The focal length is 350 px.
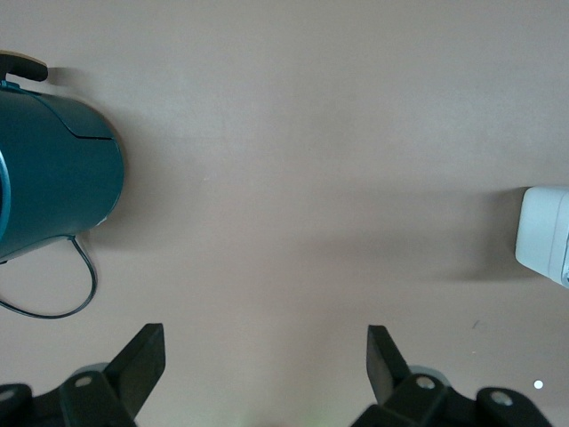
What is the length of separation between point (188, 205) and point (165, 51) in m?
0.255

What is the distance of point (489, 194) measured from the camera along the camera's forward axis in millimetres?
605

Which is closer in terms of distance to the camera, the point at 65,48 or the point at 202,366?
the point at 65,48

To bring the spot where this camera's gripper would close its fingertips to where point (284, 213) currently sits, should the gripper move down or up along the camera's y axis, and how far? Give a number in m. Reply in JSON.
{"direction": "up", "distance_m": 0.068}

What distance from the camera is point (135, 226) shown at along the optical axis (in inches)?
24.10

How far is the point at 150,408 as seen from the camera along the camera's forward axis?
685 millimetres

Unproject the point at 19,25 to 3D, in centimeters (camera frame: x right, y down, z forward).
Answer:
(-42.7, -30.5, 54.6)

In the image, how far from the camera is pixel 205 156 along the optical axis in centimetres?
59.0

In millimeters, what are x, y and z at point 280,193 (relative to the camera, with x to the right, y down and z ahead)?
(-12, -42, 603)

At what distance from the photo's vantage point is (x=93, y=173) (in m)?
0.492

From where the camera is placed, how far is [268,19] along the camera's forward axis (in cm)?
54.9

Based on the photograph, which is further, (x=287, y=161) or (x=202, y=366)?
(x=202, y=366)

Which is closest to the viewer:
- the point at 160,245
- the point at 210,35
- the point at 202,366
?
the point at 210,35

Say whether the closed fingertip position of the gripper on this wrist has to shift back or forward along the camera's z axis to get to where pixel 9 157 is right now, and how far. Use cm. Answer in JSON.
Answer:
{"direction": "forward", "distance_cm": 18.1}

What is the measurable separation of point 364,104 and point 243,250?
32.8 cm

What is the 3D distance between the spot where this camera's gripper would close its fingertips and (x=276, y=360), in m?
0.546

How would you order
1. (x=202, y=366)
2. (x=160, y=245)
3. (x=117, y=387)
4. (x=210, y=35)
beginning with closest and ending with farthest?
(x=117, y=387)
(x=210, y=35)
(x=160, y=245)
(x=202, y=366)

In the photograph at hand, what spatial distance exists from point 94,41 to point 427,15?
539 millimetres

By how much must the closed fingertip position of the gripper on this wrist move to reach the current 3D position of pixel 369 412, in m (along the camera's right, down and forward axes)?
(0.031, -0.014, -0.079)

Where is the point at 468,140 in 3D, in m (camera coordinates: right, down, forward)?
(0.312, -0.131, 0.588)

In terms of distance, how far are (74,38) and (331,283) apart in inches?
23.48

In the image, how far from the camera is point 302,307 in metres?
0.645

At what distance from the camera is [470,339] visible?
2.167 feet

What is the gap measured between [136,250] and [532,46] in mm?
759

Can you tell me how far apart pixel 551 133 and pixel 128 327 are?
2.744 ft

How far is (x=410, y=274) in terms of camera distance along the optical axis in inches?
24.94

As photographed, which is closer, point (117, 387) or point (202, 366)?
point (117, 387)
